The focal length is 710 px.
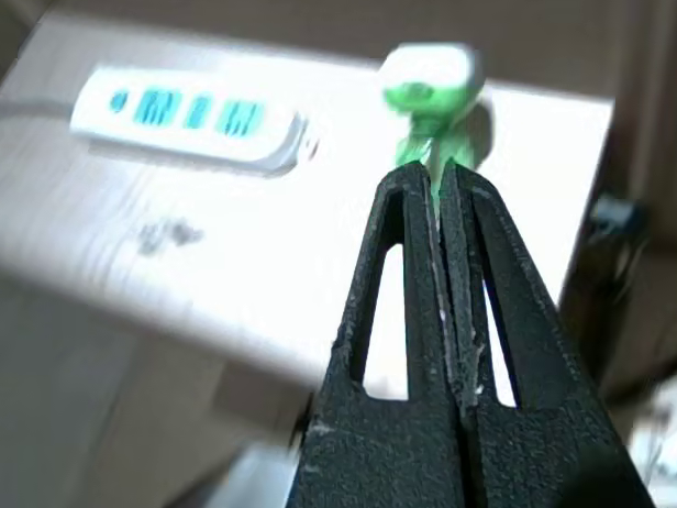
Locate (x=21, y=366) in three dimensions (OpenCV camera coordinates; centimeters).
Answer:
(-57.9, 20.5, 134.2)

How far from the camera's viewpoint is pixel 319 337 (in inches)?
16.64

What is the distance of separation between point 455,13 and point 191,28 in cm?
20.9

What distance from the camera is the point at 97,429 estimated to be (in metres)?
1.24

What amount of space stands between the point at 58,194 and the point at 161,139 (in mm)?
105

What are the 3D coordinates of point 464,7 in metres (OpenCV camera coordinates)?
(0.089, -0.173, 0.486)

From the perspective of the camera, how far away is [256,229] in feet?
1.53

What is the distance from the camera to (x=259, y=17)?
0.54 metres

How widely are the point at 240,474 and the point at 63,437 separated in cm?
46.9

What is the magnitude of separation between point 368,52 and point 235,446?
80.2 centimetres

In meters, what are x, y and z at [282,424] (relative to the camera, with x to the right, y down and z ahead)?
(-0.085, 0.267, 1.136)

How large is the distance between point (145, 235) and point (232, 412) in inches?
28.48

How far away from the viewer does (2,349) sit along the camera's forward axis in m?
1.37

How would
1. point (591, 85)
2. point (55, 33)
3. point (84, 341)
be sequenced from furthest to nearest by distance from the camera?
point (84, 341), point (55, 33), point (591, 85)

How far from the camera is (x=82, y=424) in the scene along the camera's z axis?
1.25 m

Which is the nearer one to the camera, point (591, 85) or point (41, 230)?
point (591, 85)

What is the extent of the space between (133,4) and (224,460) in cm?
75.4

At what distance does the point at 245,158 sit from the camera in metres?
0.46

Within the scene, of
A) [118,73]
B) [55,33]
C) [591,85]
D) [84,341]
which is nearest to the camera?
[591,85]

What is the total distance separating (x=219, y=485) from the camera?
0.95 m

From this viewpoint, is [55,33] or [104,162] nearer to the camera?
[104,162]

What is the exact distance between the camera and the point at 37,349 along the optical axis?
1343mm
